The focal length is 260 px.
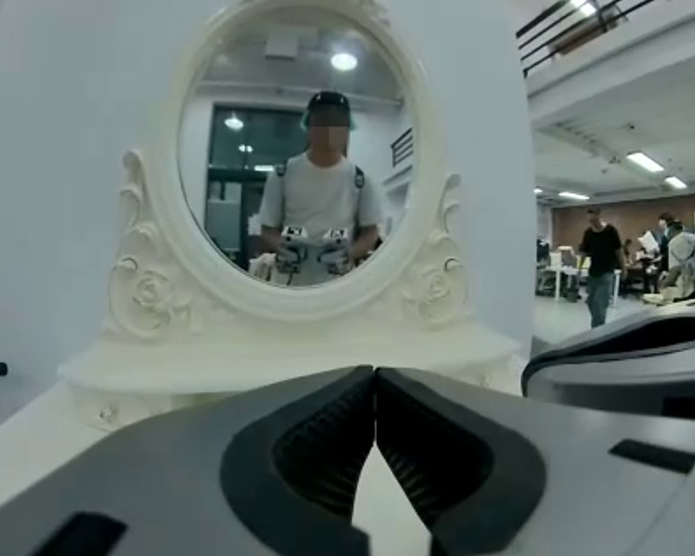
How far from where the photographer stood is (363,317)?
0.480 metres

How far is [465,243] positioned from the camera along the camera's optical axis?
1.758 feet

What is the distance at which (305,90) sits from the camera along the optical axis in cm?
43.0

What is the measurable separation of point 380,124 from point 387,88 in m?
0.086

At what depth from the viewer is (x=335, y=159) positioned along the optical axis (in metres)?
0.466

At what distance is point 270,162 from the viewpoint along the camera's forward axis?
1.447 ft

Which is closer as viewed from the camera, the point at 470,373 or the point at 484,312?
the point at 470,373

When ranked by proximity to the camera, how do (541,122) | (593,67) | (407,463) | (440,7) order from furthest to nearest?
(541,122) > (593,67) > (440,7) > (407,463)

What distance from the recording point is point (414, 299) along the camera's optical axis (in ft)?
1.637

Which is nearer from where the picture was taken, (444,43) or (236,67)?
(236,67)

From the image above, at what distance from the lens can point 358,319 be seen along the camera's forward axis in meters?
0.478

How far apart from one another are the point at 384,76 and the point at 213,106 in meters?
0.348

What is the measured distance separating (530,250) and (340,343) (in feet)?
1.829

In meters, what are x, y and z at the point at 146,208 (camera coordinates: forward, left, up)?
(0.371, 0.329, 0.102)

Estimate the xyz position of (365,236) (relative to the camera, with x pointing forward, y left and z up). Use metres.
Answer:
(0.487, -0.032, 0.077)

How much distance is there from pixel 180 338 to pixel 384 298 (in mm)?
360

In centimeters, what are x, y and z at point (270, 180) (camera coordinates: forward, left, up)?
(44.6, 14.1, 17.1)

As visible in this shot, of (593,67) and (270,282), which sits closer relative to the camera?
(270,282)

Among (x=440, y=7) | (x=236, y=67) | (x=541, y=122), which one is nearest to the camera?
(x=236, y=67)

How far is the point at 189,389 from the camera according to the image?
0.316 m

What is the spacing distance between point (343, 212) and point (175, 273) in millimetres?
309

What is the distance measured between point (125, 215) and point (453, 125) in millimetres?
666

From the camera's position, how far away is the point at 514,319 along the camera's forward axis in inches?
24.45
